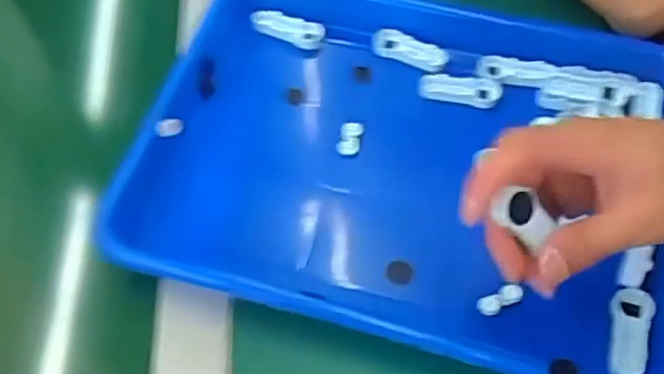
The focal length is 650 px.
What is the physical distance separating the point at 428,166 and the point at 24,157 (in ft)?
3.583

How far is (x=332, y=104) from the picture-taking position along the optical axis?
17.57 inches

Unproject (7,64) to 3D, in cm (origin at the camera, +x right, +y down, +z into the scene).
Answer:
(-60.9, -23.0, 120.6)

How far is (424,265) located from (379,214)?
0.140 feet

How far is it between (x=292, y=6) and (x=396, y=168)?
0.149m

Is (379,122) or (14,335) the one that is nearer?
(379,122)

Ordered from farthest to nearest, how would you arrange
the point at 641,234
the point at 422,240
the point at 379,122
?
the point at 379,122 → the point at 422,240 → the point at 641,234

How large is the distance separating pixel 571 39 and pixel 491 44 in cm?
5.0

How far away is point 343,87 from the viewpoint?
0.457 meters

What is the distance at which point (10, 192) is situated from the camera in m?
1.259

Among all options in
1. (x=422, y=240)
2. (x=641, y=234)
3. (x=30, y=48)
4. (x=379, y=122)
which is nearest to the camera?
(x=641, y=234)

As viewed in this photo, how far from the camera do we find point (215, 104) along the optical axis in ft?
1.433

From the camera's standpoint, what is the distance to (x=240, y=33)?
18.40 inches

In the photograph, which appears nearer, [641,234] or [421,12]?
[641,234]

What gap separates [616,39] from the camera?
0.439 m

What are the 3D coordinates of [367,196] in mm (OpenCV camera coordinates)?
(22, 6, 413)

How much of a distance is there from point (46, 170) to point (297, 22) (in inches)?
40.37

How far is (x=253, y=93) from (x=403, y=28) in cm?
11.7

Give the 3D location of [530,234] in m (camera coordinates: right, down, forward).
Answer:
(0.091, 0.022, 0.303)

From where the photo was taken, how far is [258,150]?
1.412ft

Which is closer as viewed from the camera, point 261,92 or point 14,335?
point 261,92

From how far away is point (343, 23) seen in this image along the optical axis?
1.559ft

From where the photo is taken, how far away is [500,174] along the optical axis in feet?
0.914
